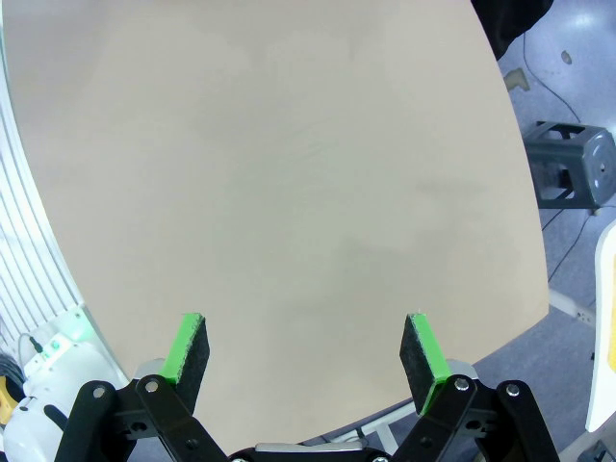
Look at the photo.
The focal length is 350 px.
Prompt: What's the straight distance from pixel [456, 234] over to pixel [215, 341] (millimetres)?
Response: 322

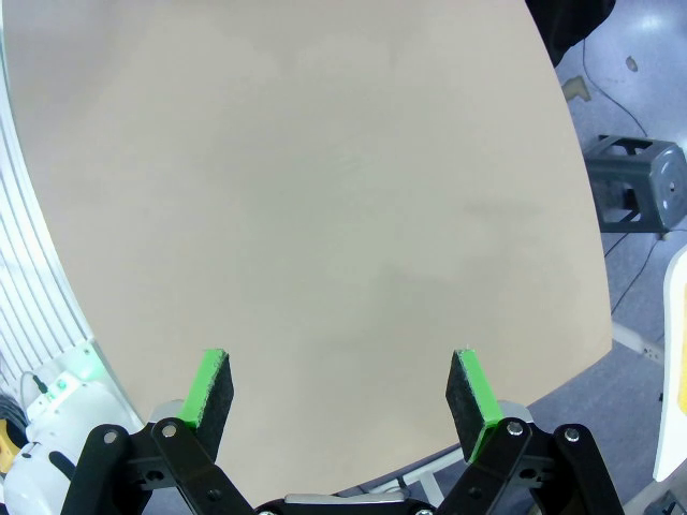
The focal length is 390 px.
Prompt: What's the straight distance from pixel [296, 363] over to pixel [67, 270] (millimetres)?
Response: 273

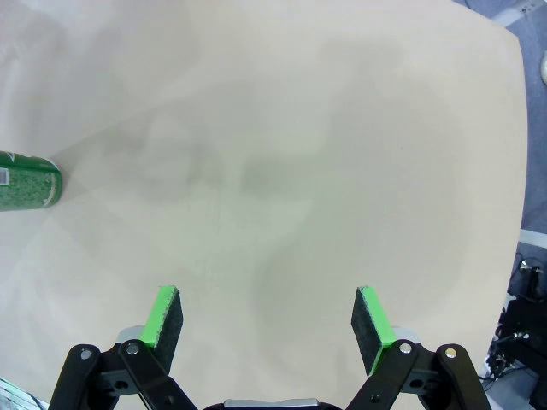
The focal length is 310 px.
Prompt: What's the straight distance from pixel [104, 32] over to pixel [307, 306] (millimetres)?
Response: 362

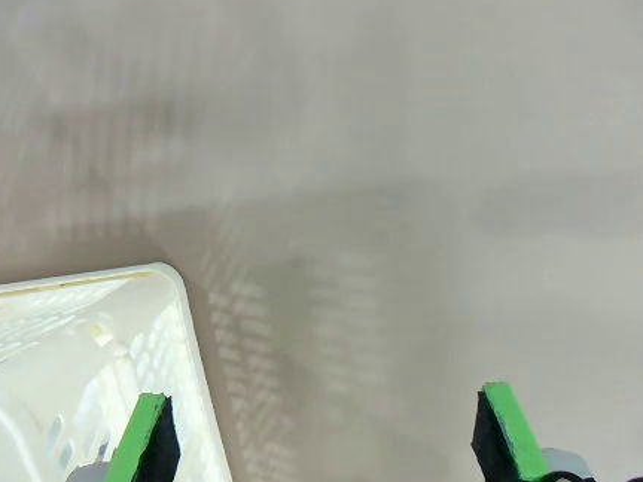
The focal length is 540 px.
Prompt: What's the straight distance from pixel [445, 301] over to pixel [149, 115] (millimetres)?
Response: 194

